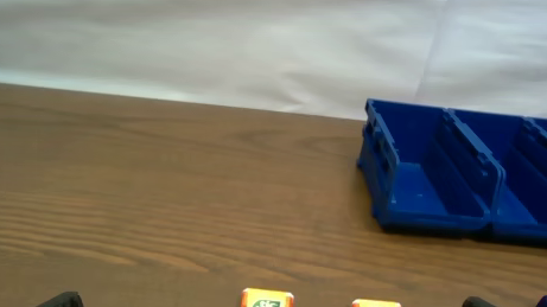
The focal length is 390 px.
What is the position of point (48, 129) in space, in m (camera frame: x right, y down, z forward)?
(-0.293, -0.031, 0.492)

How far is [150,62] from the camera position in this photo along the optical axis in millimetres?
573

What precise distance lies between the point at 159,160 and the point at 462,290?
34.3cm

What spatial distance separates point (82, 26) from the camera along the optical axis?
55.2 centimetres

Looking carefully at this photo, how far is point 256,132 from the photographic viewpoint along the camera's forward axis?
0.547 metres

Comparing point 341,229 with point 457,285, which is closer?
point 457,285

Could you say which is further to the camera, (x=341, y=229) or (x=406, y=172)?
(x=406, y=172)

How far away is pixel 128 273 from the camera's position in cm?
30.3

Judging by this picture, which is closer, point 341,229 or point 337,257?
point 337,257

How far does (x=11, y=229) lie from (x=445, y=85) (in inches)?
22.40

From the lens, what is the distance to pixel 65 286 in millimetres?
285

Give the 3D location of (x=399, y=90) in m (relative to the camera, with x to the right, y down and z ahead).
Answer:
(0.186, -0.092, 0.580)

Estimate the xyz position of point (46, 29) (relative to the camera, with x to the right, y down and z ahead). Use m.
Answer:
(-0.329, -0.180, 0.557)

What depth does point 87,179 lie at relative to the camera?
0.407m

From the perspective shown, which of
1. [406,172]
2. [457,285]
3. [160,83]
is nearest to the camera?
[457,285]

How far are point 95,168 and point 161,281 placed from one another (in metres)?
0.190

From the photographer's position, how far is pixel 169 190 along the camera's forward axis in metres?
0.407

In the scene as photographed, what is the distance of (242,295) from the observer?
0.295 meters

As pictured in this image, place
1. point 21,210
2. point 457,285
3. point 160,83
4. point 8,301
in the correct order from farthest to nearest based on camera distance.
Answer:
point 160,83, point 21,210, point 457,285, point 8,301

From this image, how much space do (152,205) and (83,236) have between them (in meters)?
0.070

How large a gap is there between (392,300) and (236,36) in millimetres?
401

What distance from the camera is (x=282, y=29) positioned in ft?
1.778

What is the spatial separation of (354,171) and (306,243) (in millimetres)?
156
